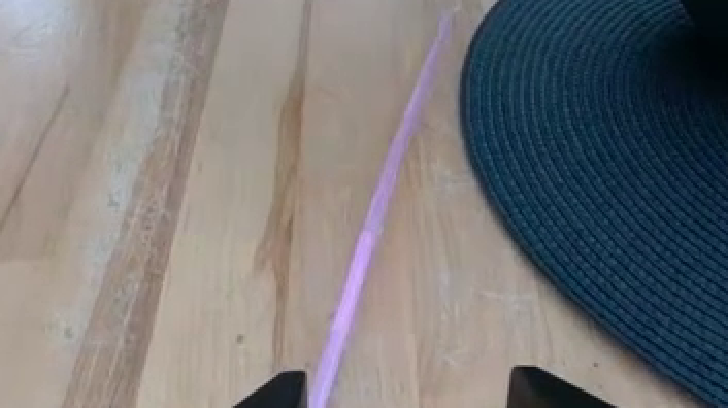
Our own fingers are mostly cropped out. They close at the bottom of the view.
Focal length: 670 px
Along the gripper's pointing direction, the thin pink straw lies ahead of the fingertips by 12.2 centimeters.
